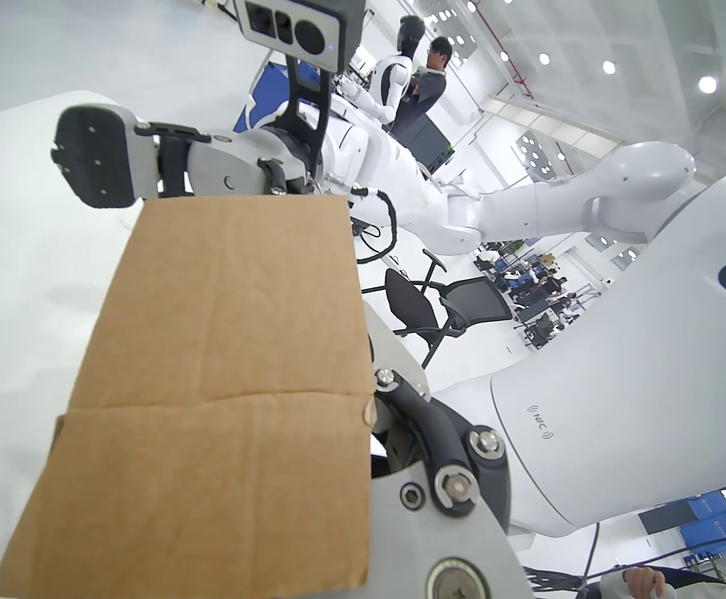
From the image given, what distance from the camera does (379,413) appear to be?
85 millimetres

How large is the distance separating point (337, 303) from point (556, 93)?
310.89 inches

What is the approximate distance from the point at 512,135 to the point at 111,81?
6.752 metres

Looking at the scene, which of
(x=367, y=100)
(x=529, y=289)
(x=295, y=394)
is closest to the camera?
(x=295, y=394)

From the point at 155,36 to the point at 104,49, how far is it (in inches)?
42.89

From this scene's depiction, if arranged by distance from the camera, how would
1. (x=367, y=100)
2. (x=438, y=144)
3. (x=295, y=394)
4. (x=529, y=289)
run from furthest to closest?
(x=529, y=289) > (x=438, y=144) > (x=367, y=100) > (x=295, y=394)

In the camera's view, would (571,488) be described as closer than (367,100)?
Yes

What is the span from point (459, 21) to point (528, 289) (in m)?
5.668

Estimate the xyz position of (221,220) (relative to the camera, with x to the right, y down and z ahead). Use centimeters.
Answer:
(-4.8, -3.1, 9.7)

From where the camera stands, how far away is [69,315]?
10.08 inches

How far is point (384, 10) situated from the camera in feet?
15.025

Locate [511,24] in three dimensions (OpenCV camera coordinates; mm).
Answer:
(3028, -5382, 4688)

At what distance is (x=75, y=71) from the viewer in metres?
1.449

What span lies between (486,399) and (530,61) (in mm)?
7721

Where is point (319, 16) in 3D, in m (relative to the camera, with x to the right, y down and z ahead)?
(-0.017, -0.142, 0.124)

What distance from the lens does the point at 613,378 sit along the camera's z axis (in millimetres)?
273

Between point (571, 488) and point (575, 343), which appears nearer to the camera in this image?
point (571, 488)

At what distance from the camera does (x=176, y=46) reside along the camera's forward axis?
266.7 cm

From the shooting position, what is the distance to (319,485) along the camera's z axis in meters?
0.052

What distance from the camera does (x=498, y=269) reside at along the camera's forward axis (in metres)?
5.834

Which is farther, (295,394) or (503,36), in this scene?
(503,36)

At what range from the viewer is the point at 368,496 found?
53 millimetres

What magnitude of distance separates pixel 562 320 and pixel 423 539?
6067mm
